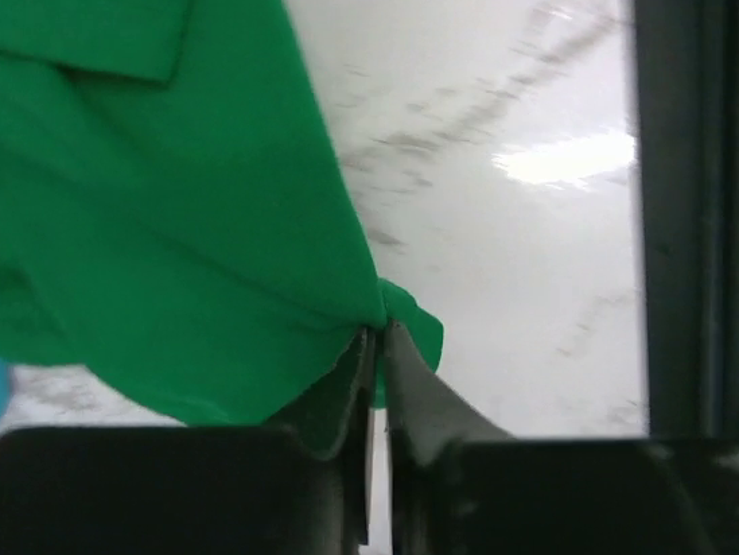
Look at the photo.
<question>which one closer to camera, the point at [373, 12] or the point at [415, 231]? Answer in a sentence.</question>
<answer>The nearer one is the point at [373, 12].</answer>
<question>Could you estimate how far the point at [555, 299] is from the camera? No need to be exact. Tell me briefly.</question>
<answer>About 22 cm.</answer>
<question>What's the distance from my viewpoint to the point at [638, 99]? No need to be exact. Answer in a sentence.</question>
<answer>I'd estimate 18 cm.</answer>
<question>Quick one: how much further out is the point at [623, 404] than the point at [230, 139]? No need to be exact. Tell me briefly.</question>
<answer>6 cm farther.</answer>
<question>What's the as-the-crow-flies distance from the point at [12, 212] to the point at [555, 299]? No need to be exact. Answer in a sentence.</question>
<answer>It's about 21 cm.</answer>
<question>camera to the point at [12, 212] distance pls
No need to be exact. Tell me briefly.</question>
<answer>Approximately 20 cm.</answer>
